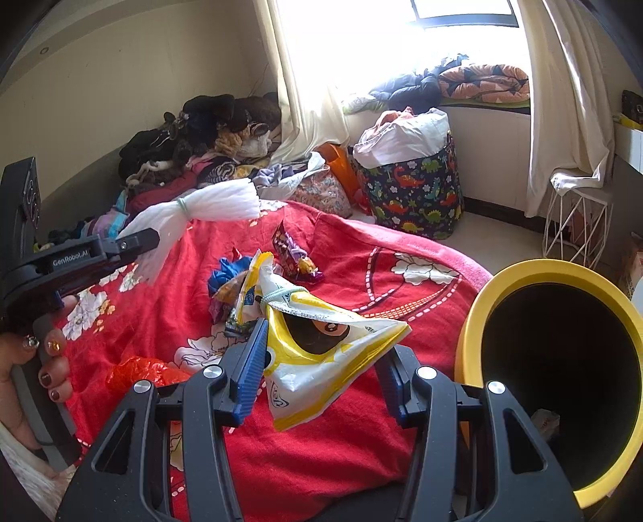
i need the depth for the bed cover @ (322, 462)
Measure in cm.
Roughly 13.7 cm
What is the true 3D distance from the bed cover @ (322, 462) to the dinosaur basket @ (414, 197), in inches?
Roughly 44.0 in
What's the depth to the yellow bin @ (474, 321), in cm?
Roughly 17.2 cm
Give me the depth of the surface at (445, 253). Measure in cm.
Roughly 30.8 cm
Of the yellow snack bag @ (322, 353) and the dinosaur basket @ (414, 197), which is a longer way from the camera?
The dinosaur basket
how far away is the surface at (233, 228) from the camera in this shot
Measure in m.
Roughly 0.485 m
